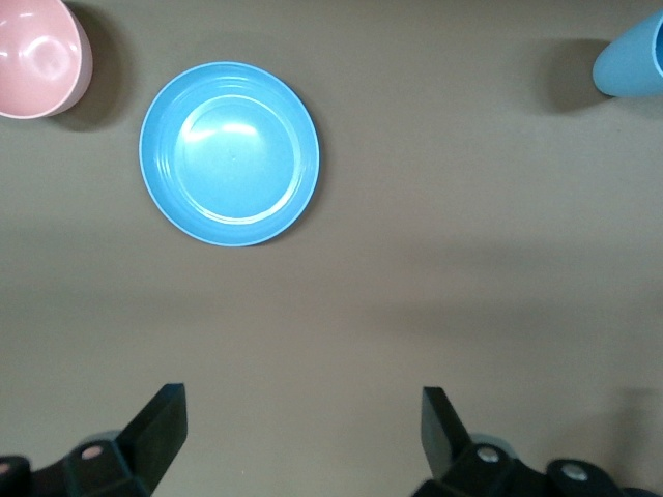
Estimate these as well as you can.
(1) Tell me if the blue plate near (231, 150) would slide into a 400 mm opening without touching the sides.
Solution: Yes.
